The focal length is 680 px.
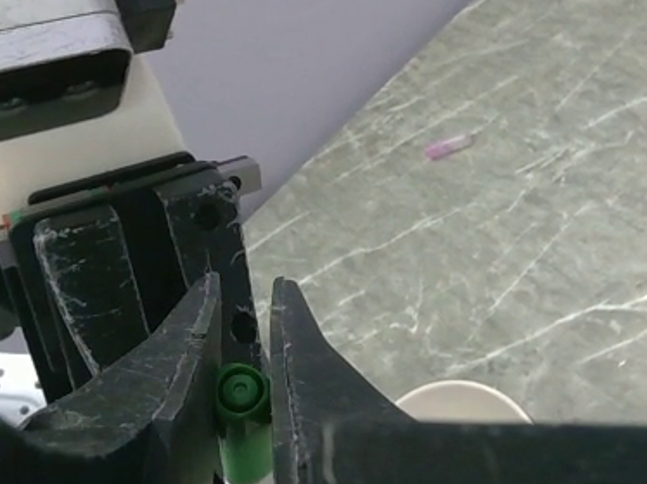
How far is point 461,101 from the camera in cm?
60.2

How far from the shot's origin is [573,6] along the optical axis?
0.57m

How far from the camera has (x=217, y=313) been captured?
12.5 cm

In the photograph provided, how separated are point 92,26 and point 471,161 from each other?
440 mm

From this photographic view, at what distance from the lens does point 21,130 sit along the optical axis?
6.75 inches

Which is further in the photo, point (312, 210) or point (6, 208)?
point (312, 210)

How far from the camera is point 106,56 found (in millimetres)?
152

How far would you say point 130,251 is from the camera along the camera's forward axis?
181mm

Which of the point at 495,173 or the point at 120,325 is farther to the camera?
the point at 495,173

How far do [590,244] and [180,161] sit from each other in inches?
13.06

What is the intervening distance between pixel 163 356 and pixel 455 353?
15.51 inches

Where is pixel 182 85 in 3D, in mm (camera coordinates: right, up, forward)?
(-136, 151, 644)

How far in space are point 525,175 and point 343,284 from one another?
0.552 feet

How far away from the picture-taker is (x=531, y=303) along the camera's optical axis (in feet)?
1.49

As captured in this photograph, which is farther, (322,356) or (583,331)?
(583,331)

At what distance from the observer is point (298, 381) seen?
90 millimetres

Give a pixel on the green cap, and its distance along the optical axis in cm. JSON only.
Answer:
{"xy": [243, 410], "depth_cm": 12.4}

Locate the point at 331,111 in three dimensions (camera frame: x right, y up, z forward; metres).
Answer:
(0.007, 0.137, 0.712)
